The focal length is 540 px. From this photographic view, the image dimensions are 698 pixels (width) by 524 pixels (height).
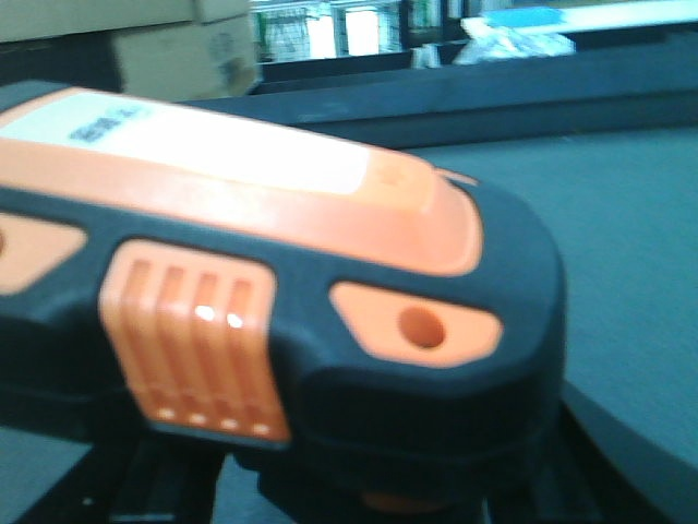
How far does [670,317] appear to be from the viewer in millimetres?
322

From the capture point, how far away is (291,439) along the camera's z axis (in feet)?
0.227

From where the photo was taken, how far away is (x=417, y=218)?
7.5 cm

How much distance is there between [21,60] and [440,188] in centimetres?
76.1

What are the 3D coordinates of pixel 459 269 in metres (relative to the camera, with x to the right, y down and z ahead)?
(0.014, 0.003, 0.070)

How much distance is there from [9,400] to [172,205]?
0.104ft

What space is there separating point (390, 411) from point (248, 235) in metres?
0.028

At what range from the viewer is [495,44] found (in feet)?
4.397

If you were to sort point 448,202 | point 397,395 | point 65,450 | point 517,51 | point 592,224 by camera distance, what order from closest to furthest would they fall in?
1. point 397,395
2. point 448,202
3. point 65,450
4. point 592,224
5. point 517,51

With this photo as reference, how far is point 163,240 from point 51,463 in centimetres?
26.9

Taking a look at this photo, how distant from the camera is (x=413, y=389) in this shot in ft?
0.198

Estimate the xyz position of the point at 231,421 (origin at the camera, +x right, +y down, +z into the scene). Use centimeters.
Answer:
(-1.5, 2.3, 7.0)

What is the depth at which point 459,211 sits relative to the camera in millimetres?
81

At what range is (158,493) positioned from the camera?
3.20 inches

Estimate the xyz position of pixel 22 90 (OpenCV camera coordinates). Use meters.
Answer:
(-0.056, -0.027, 0.094)

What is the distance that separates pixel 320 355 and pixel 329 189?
1.10 inches

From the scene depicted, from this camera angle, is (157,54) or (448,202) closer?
(448,202)

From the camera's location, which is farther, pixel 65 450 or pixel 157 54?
pixel 157 54

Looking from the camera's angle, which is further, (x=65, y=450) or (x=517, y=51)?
(x=517, y=51)

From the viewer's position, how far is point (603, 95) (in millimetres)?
597

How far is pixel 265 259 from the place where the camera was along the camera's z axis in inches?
2.63

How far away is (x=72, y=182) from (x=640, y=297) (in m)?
0.350

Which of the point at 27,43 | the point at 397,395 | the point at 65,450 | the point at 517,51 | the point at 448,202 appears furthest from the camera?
the point at 517,51
